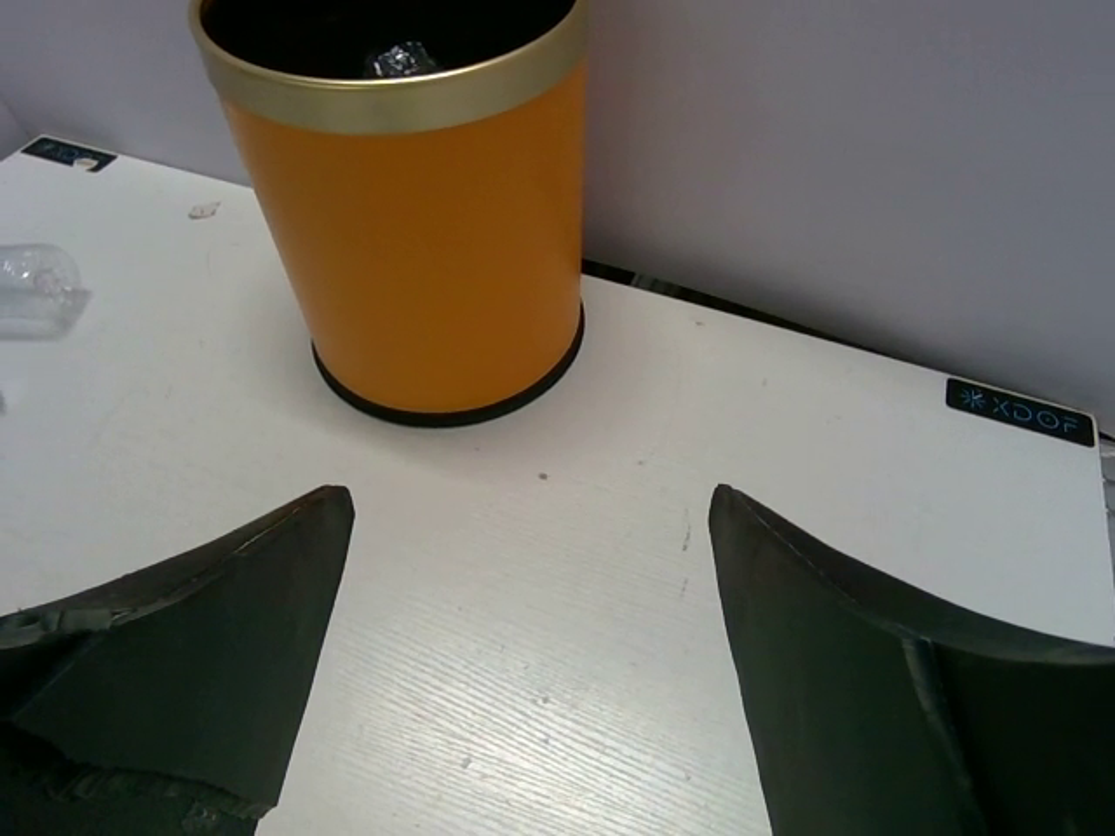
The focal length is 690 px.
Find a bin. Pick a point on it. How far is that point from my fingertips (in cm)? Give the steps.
Where the fingertips would meet: at (529, 504), depth ≈ 14.9 cm
Bin: at (420, 195), depth ≈ 37.2 cm
Forward = object depth − fingertip depth = 37.2 − 14.9 = 22.3 cm
Right of the fingertips ≈ -6.9 cm
Down from the fingertips ≈ -14.4 cm
Total distance = √(forward² + right² + down²) = √(22.3² + (-6.9)² + (-14.4)²) = 27.4 cm
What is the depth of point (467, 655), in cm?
42.0
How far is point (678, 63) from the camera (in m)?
0.479
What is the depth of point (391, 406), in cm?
51.7
